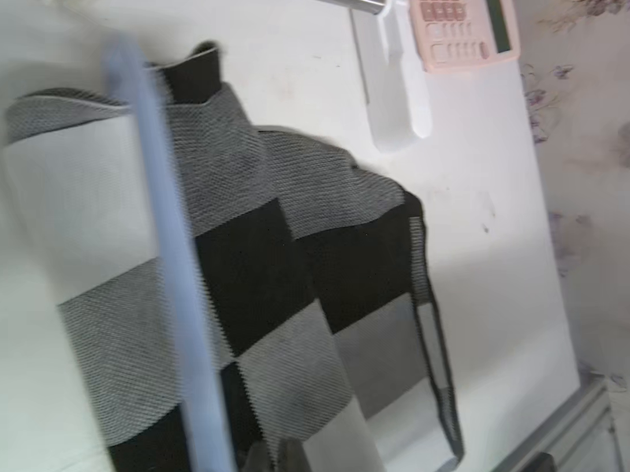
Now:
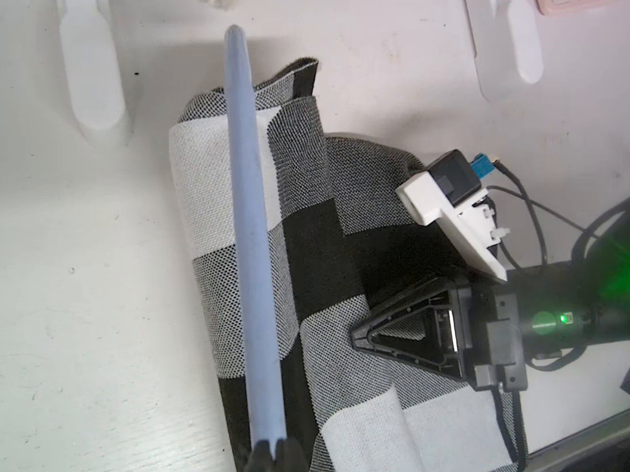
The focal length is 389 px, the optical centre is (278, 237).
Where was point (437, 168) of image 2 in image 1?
moved
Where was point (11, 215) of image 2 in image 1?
out of view
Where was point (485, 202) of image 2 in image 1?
moved
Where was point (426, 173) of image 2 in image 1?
moved
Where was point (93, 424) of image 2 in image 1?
out of view
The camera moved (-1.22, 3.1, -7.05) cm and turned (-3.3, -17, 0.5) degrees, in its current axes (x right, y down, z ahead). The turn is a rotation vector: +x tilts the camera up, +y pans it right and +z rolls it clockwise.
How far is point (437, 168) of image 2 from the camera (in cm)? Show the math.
Match in image 1: it moved, so can't triangulate
Depth ~ 26.3 cm
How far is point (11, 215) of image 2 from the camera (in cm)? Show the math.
Match in image 1: out of view, so can't triangulate
Depth ~ 26.5 cm
